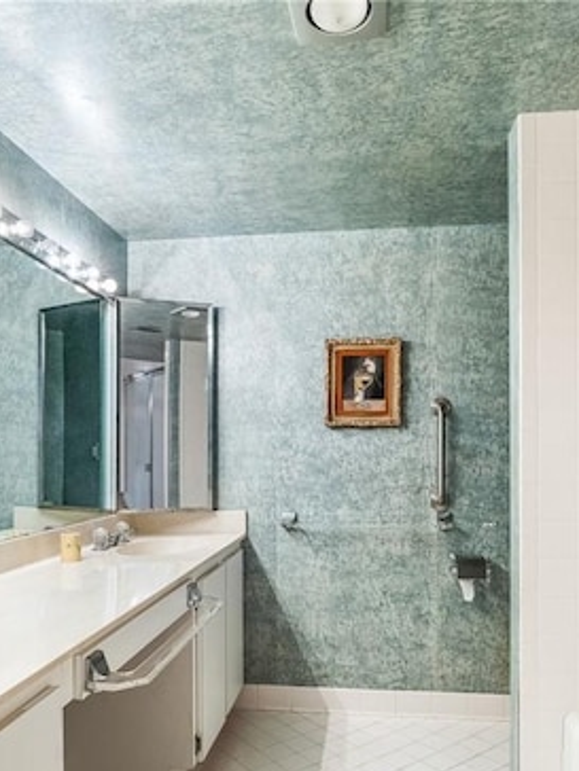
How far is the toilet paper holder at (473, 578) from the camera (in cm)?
251.6
